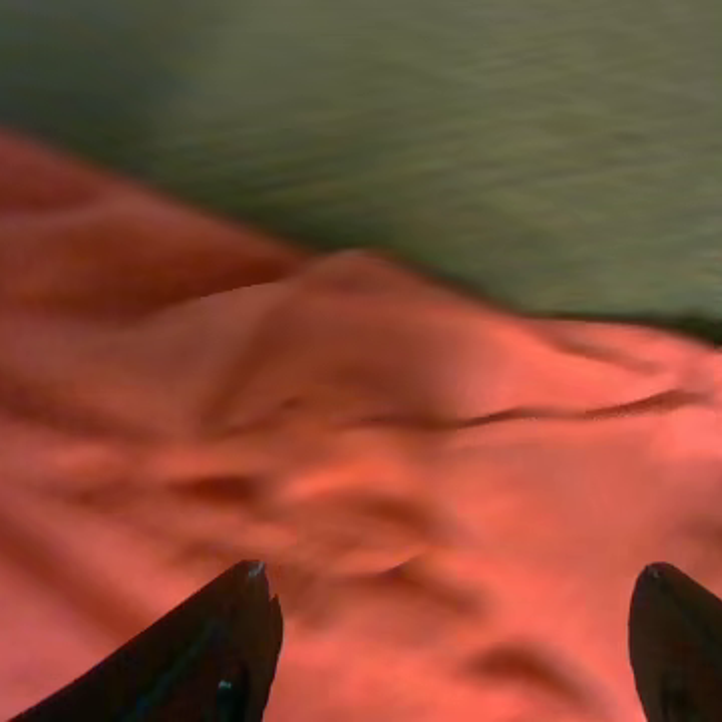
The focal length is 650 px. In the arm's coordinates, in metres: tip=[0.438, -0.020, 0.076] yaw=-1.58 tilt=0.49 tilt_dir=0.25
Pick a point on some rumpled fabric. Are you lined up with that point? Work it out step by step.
Rumpled fabric: pixel (416, 462)
Spot straight below the gripper: (492, 500)
Gap right in the image ≈ -0.021 m
Gap up in the image ≈ 0.010 m
Image right, in the arm's axes = (cos(yaw), sin(yaw)) = (cos(-1.58), sin(-1.58)) = (-0.009, -1.000)
Image up, in the arm's axes = (-sin(yaw), cos(yaw)) = (1.000, -0.009)
Move = gap right × image right + gap up × image up = -0.021 × (-0.009, -1.000) + 0.010 × (1.000, -0.009) = (0.010, 0.021) m
Goal = tip + move = (0.438, -0.020) + (0.010, 0.021) = (0.448, 0.001) m
Length of the move = √(0.010² + 0.021²) = 0.023 m
Lined up (within 0.02 m)? 0.023 ≥ 0.02, so no
